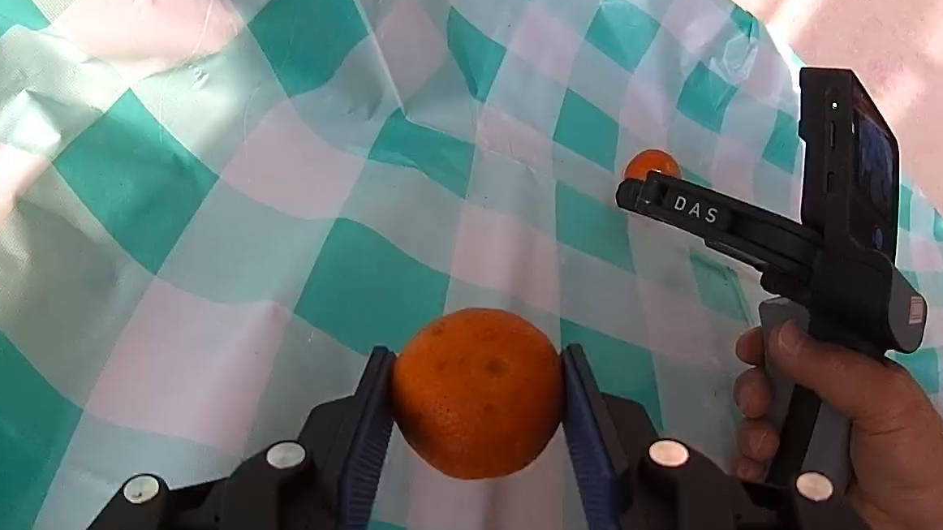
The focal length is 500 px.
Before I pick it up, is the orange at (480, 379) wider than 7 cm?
no
